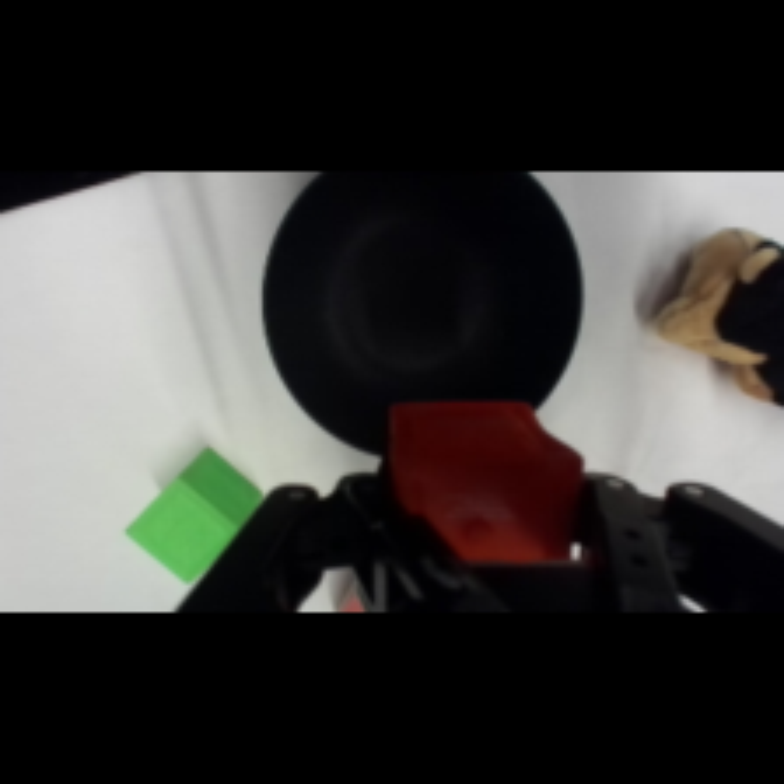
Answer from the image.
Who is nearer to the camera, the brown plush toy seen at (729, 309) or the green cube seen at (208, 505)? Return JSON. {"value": "brown plush toy"}
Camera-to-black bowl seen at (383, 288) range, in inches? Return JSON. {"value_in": 11.2}
